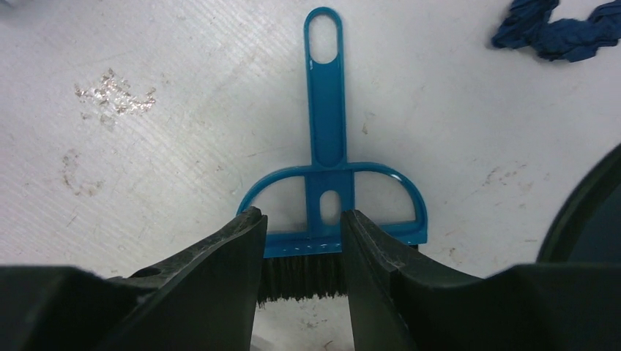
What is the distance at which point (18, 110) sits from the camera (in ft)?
0.508

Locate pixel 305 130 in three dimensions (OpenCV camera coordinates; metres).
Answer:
(-0.002, -0.023, 0.167)

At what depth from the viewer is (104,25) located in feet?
0.484

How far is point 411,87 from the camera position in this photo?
6.50 inches

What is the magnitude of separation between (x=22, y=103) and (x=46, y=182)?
0.041 m

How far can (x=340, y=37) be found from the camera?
0.155 meters

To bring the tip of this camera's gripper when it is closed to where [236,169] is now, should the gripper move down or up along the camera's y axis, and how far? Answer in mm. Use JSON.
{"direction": "up", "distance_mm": 21}

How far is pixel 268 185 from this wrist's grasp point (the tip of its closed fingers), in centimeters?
3.3

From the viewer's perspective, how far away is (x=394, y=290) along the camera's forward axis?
6.4 centimetres

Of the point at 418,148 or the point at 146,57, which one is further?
the point at 418,148

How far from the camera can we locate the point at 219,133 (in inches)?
6.48

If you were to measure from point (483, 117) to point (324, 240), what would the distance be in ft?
0.363

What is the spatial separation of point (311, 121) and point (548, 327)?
0.468 feet

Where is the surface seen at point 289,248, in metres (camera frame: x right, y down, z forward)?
(-0.010, 0.041, 0.178)

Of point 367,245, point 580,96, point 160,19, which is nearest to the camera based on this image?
point 367,245

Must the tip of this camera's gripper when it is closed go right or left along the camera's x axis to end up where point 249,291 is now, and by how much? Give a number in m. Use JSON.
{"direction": "left", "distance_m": 0.017}

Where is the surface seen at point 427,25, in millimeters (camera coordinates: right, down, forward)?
(60, -75, 158)

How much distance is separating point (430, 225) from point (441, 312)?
14.9 centimetres

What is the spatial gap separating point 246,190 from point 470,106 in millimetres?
129

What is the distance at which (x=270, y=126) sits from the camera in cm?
16.5

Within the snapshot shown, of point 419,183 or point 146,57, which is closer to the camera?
point 146,57

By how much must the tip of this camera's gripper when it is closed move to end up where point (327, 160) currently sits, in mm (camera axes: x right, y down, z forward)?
(13, -26, 22)

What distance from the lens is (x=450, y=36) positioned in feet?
0.524

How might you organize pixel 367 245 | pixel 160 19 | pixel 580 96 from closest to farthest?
pixel 367 245 < pixel 160 19 < pixel 580 96

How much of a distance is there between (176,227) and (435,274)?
146 millimetres

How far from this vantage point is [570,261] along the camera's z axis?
18.0cm

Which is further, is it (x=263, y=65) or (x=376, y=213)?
(x=376, y=213)
